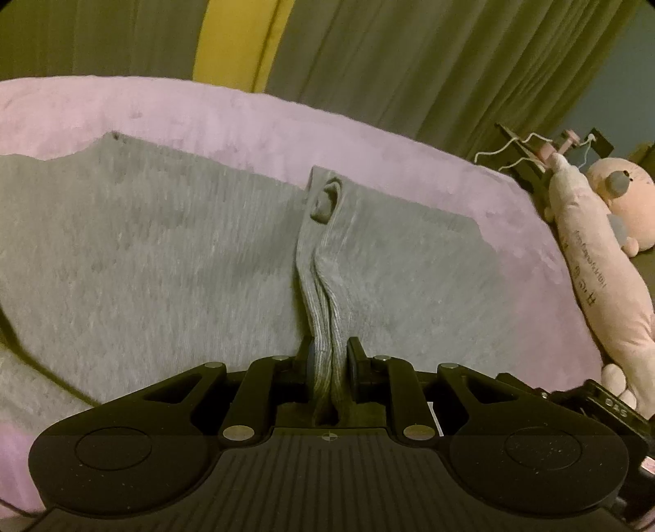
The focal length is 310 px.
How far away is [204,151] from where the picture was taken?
0.307 metres

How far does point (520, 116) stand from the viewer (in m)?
1.175

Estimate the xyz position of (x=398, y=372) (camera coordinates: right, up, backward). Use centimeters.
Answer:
(2.2, -3.2, -9.4)

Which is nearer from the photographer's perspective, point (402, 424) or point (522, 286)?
point (402, 424)

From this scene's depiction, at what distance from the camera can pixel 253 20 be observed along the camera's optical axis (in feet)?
2.442

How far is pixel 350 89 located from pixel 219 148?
38.08 inches

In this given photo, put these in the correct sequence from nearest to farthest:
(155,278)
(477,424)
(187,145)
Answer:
(477,424) < (155,278) < (187,145)

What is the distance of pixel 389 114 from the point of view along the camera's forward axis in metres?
1.164

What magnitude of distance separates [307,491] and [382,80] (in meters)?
1.295

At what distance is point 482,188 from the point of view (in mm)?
560

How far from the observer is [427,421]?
0.066m

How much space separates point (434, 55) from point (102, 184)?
124.9 centimetres

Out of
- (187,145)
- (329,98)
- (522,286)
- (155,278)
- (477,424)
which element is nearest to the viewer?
(477,424)

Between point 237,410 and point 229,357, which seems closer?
point 237,410

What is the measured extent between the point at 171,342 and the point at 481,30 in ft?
4.667

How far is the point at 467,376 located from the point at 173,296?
0.191 m

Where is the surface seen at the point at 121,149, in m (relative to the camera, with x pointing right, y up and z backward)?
(-0.204, 0.120, -0.226)

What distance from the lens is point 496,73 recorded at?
3.269 feet

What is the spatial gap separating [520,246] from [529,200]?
30.1 cm

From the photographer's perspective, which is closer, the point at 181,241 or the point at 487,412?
the point at 487,412

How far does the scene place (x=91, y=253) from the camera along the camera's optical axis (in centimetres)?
18.0

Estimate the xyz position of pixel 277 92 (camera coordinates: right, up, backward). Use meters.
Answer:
(-0.213, 0.706, -1.031)

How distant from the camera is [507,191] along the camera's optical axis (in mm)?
624
